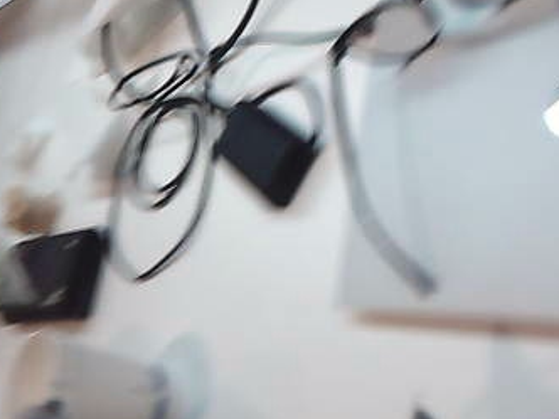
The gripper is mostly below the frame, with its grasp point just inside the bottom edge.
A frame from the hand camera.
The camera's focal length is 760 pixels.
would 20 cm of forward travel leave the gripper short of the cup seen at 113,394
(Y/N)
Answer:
Y
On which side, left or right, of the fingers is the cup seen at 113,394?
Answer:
left
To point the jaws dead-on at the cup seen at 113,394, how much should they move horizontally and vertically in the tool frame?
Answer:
12.1 cm to the left, then 32.9 cm down
